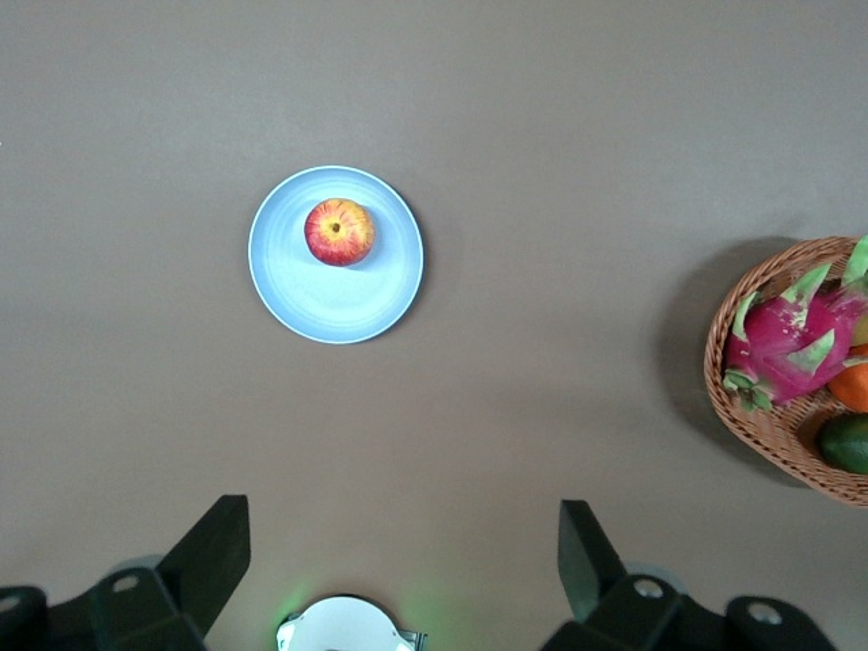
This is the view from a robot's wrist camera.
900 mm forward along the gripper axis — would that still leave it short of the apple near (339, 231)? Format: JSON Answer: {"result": false}
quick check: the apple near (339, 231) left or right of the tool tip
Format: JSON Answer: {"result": "left"}
